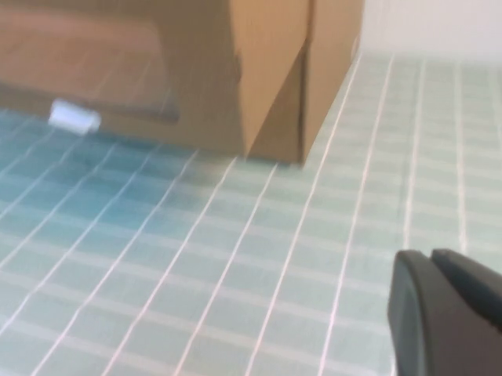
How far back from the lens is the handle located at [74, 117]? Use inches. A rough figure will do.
It's roughly 13 in from the lens.
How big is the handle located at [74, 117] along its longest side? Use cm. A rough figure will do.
4 cm end to end.
